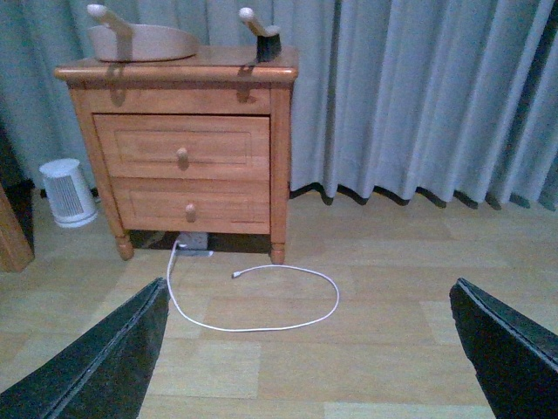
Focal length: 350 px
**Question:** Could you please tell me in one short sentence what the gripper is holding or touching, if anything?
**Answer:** The gripper is not holding or touching anything.

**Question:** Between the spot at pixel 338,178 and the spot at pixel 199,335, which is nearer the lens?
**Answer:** spot at pixel 199,335

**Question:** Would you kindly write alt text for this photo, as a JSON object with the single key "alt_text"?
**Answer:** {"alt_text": "A wooden chest of drawers stands in front of long grey-blue curtains, with a white cord on the pale floor and two dark gripper fingers in the foreground."}

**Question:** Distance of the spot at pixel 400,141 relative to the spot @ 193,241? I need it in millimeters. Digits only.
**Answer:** 669

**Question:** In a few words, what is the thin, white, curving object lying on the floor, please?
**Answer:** A white cord

